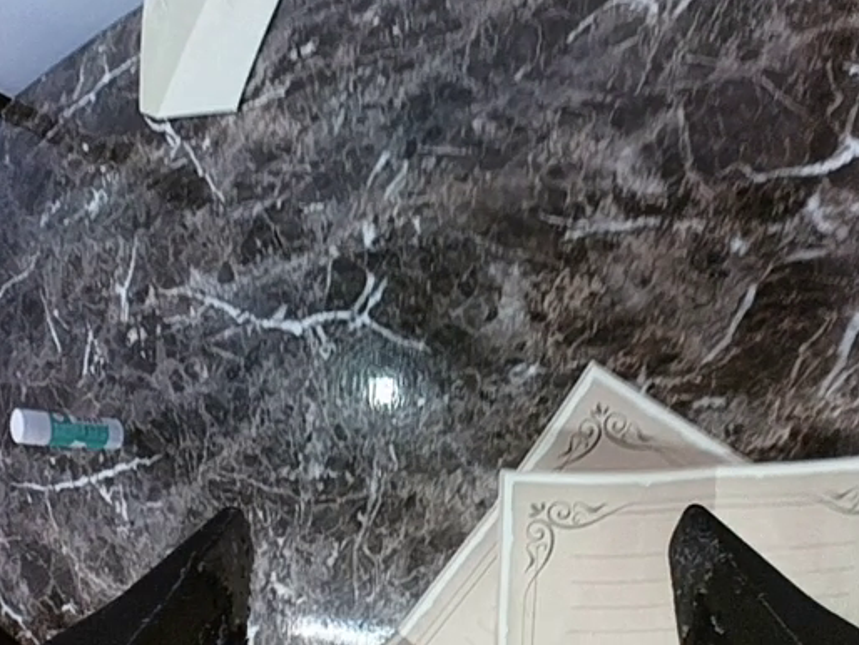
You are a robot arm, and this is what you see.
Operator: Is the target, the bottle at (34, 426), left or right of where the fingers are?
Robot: Left.
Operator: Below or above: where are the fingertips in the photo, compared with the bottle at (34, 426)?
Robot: Below.
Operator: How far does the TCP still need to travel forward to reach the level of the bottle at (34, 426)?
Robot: 15.7 cm.
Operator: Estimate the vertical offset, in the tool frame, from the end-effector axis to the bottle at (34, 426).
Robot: Down: 14.8 cm.
